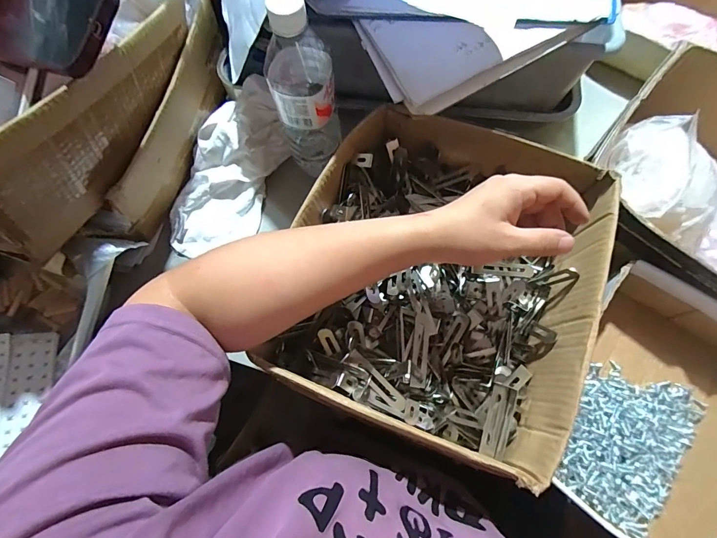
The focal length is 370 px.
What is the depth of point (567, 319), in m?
0.331
